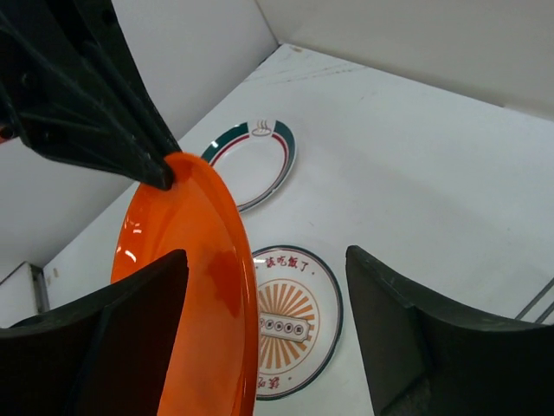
Prompt: Estimate the camera's range to the point at column 56, row 81. Measure in cm. Digits only.
Response: 15.8

Prompt: depth of the point at column 451, row 127
Measure in cm. Digits only.
Response: 44.5

Prompt: Work out how far the point at column 125, row 132 is from the camera's viewpoint. Measure in cm. Digits only.
Response: 15.6

Prompt: I want to know how far the point at column 123, row 366 is from the camera. Measure in cm. Digits only.
Response: 8.8

Prompt: For this photo, is the point at column 437, row 195 or the point at column 428, row 325 closer to the camera?
Response: point at column 428, row 325

Prompt: i need the depth for the point at column 60, row 384
Measure in cm. Digits only.
Response: 6.4

Prompt: From the point at column 60, row 384, how far is the point at column 125, row 132? Measure in cm. Digits only.
Response: 11.9

Prompt: I'd like to know the distance between the point at column 437, row 195 and the point at column 56, row 81. Measure in cm. Digits only.
Response: 38.4

